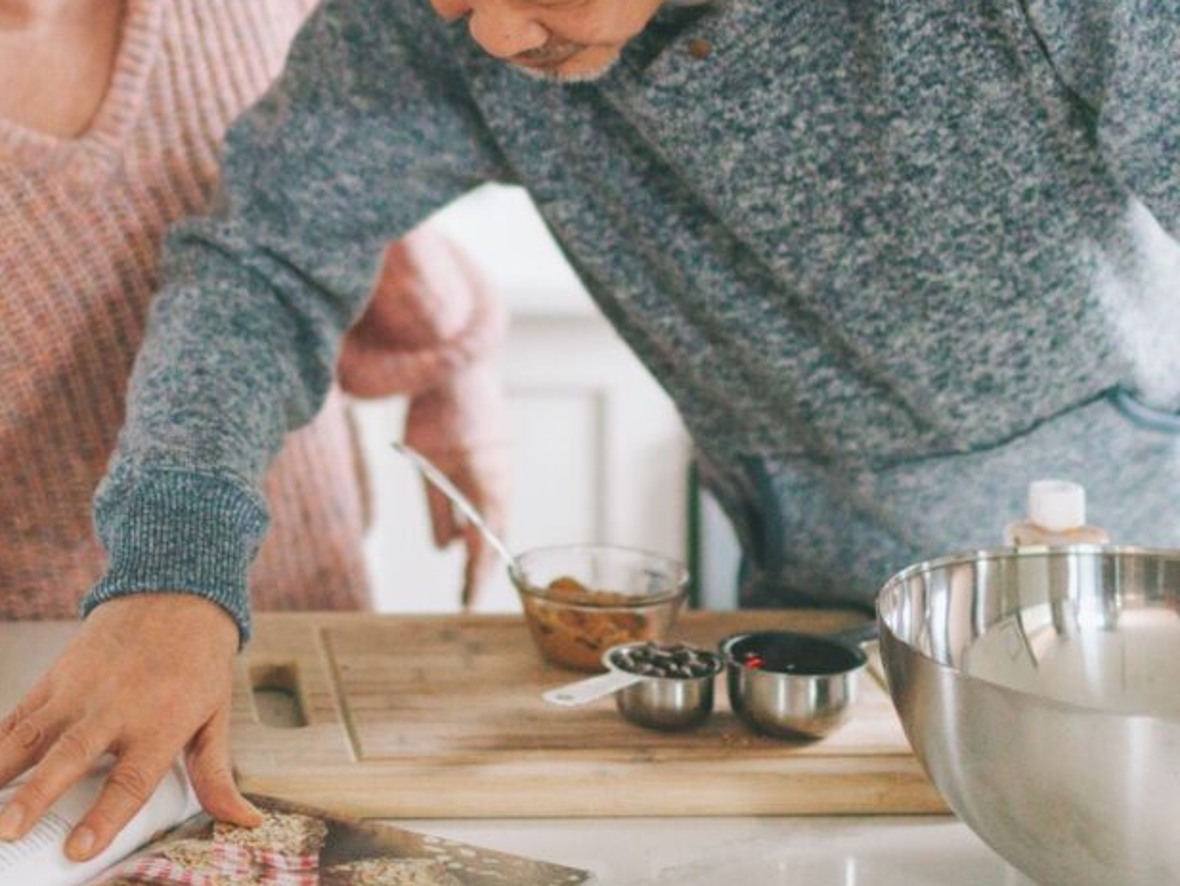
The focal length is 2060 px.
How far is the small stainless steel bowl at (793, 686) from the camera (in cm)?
114.2
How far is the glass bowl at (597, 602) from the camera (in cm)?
125.5
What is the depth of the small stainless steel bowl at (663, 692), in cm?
115.6
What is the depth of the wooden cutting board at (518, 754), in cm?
112.8
